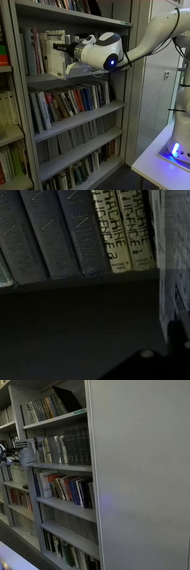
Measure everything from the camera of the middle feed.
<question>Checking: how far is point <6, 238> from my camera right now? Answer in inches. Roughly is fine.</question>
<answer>15</answer>
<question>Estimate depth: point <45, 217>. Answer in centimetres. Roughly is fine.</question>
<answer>38</answer>
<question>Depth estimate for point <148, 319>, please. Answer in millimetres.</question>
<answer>478</answer>
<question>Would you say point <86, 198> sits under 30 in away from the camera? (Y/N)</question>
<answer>Y</answer>
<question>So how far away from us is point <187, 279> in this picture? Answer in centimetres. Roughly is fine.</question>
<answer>15</answer>
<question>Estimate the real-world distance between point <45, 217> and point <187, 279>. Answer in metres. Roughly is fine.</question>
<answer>0.26</answer>
